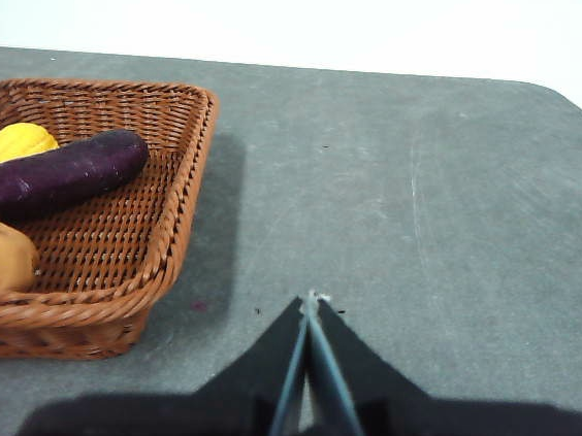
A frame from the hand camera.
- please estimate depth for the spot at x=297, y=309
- 4.6 inches.
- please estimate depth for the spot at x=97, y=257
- 12.1 inches.
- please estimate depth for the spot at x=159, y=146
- 17.0 inches.
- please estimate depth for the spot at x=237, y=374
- 3.4 inches.
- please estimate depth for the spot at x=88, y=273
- 11.7 inches.
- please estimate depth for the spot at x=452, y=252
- 13.9 inches.
